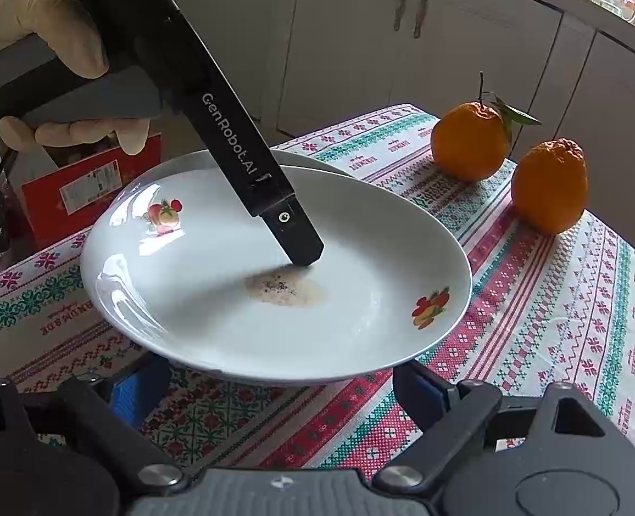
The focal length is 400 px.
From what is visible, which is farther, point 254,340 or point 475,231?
point 475,231

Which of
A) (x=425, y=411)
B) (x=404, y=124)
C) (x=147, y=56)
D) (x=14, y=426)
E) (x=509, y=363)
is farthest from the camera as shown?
(x=404, y=124)

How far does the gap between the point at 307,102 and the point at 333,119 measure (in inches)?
4.32

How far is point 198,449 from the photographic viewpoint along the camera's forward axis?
0.551ft

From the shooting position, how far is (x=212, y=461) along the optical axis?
165 millimetres

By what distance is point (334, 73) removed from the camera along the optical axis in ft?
3.792

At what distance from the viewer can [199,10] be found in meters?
1.304

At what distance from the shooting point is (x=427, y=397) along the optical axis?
10.9cm

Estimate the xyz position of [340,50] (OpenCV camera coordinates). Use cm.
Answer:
(7.7, -61.4, 110.3)

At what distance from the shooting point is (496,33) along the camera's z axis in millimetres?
829

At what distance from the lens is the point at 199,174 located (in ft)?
0.685

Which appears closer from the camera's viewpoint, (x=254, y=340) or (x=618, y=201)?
(x=254, y=340)

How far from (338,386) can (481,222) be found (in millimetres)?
227

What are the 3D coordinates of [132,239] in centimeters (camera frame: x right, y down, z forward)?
(-8.3, -0.9, 17.1)

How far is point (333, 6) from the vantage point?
1035 mm

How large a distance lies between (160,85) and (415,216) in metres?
0.134

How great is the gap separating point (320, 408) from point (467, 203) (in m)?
0.261

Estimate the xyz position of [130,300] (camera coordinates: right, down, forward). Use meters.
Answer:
(-0.072, 0.016, 0.145)

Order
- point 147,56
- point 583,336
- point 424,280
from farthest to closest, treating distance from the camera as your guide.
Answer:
point 583,336 > point 424,280 > point 147,56

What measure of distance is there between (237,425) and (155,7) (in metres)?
0.187

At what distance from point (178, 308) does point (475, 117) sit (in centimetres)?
33.2

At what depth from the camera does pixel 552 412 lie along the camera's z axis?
0.241ft

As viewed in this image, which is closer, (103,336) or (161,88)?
(161,88)
